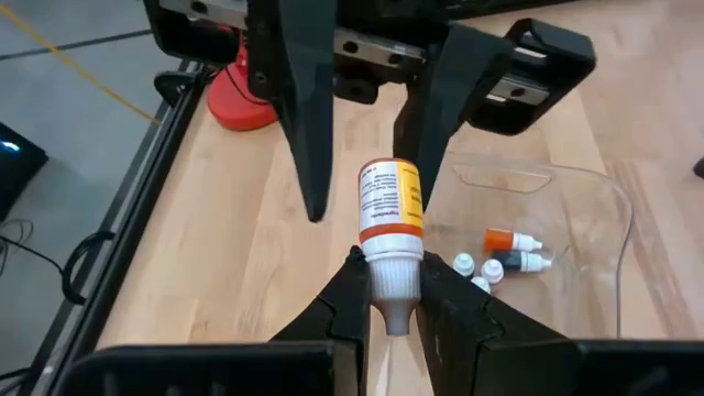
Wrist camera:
(1) Estimate the camera's range to the point at x=573, y=321. (Unit: mm) A rough figure will do.
Solution: approximately 290 millimeters
(2) How far from the camera would you say the point at x=310, y=156 is? (Unit: mm) A rough figure will do.
Solution: approximately 109 millimeters
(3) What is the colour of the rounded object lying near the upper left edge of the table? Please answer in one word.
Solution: Red
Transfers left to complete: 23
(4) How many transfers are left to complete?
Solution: There are 23 transfers left to complete.
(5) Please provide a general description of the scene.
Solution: A black gripper in the foreground holds a small bottle with a white cap, while the black fingers of another gripper extend from the top of the view. Below them is a light wooden table with a clear plastic container holding several small bottles. A grey floor with cables is visible on the left.
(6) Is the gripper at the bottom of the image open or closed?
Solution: The gripper is closed around an object.
